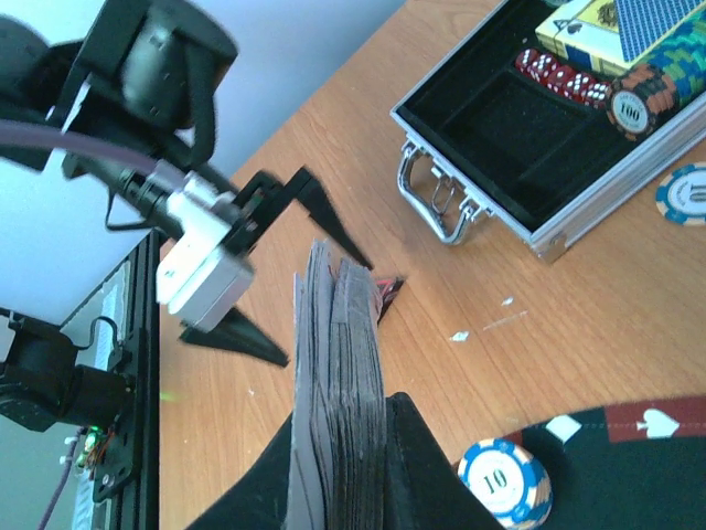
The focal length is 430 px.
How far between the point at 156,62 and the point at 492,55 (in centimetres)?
26.8

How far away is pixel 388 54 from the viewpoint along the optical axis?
0.507 metres

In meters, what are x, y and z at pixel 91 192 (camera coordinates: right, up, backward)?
(-0.392, 0.105, -0.642)

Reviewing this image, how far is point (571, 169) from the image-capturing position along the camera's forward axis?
27.8cm

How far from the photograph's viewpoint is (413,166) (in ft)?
1.282

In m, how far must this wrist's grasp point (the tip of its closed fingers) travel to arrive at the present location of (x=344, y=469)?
0.023

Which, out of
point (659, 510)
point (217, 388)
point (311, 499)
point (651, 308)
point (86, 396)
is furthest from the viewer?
point (86, 396)

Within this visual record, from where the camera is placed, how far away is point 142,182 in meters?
0.268

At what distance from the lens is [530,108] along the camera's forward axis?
32.6cm

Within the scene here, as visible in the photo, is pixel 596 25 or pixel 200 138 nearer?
pixel 200 138

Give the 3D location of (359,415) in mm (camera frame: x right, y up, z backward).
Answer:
(1, -28, -80)

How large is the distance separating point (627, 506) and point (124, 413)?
476 millimetres

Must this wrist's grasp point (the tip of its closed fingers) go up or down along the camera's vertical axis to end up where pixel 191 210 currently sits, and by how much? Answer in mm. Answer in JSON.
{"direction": "up", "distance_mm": 59}

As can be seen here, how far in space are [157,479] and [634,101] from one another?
0.502 metres

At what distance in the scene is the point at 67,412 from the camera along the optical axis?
1.446 ft

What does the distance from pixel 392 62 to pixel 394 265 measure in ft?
0.894

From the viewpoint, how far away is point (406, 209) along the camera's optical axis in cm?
37.1

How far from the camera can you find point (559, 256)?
26.8 cm

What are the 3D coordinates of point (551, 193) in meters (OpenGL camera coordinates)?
(0.129, 0.045, -0.280)

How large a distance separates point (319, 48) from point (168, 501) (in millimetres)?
576

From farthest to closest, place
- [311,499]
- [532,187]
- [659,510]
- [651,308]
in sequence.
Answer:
[532,187], [651,308], [659,510], [311,499]

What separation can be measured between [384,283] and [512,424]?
0.137 m

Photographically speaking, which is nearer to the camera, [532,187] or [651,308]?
[651,308]

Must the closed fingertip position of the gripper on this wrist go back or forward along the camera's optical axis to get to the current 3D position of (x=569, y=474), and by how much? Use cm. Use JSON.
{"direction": "forward", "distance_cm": 11.6}

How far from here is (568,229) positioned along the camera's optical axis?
0.829 ft

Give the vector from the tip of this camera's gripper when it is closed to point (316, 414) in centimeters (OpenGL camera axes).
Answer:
(-0.8, 0.7, 2.2)
